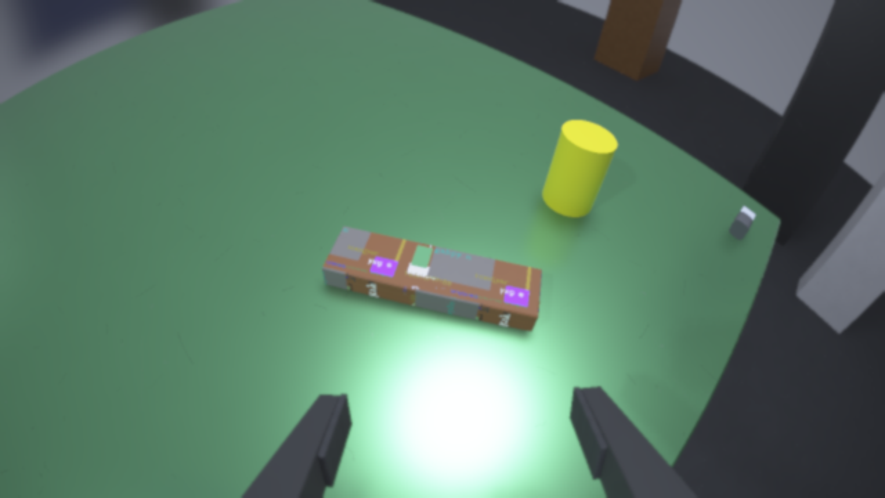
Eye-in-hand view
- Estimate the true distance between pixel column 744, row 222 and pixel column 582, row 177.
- ~170 millimetres
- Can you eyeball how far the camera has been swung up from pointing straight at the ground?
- ~42°
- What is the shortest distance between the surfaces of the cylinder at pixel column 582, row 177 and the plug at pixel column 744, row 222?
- ~137 millimetres
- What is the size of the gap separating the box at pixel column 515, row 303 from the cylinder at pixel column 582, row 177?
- ~76 millimetres
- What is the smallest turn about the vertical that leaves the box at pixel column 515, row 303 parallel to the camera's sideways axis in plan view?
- ~12°
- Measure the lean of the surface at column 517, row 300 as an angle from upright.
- ~90°
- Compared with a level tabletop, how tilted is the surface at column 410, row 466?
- ~0°
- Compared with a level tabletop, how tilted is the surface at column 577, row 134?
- ~1°
